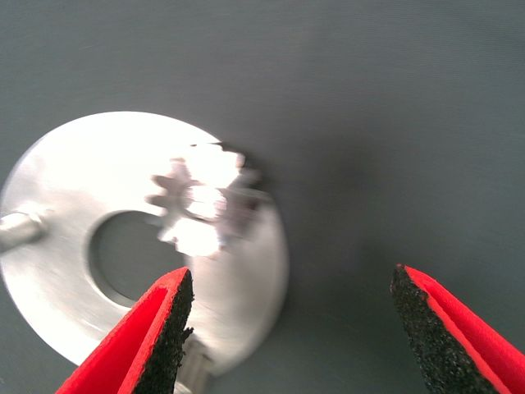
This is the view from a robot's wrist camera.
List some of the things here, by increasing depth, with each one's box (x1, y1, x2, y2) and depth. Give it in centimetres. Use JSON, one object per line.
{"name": "small metal gear", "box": [147, 144, 269, 257], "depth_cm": 13.3}
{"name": "round metal plate", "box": [1, 112, 288, 373], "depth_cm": 13.8}

